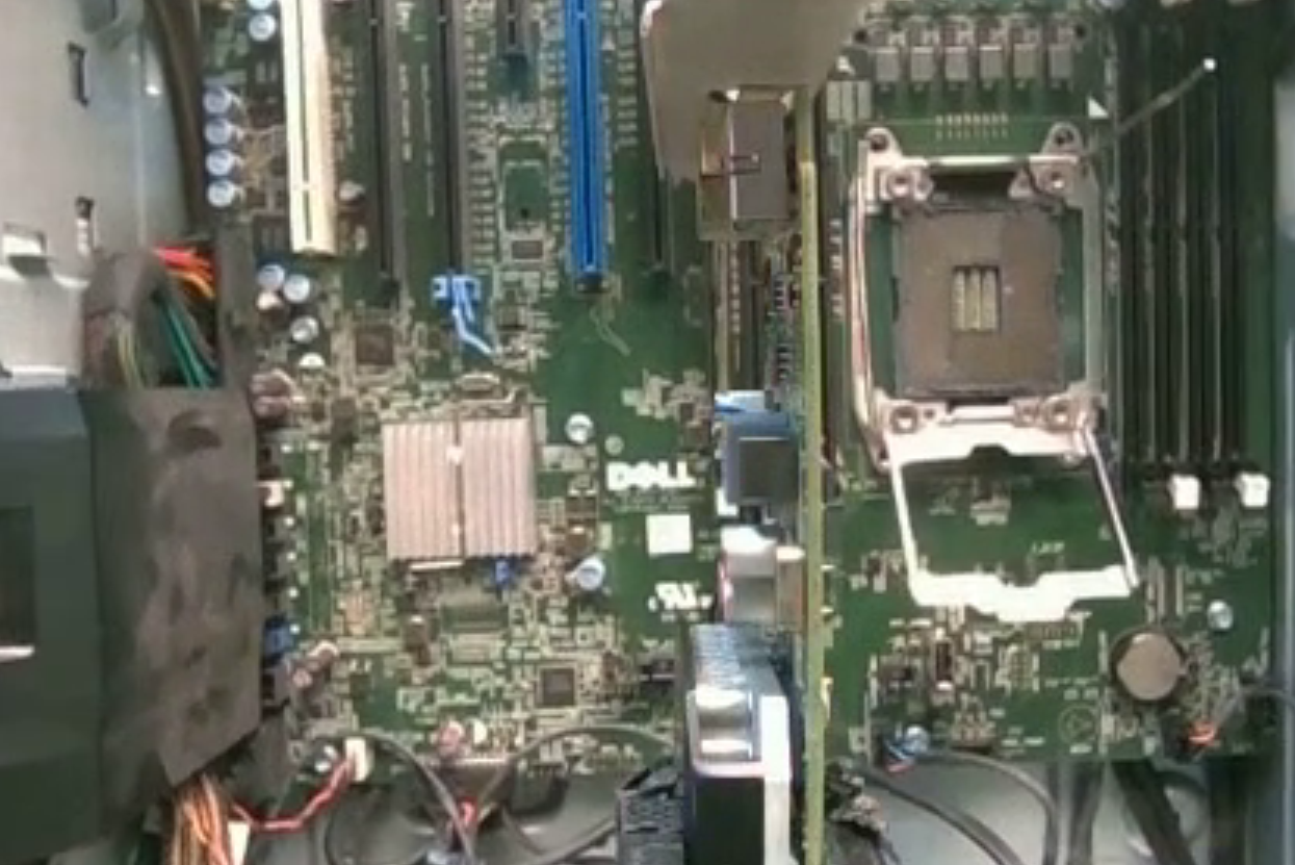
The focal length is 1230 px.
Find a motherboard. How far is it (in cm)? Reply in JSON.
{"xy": [475, 504], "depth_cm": 37.0}
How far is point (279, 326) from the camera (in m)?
0.369
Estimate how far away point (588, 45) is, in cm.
36.2
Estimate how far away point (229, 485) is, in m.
0.331
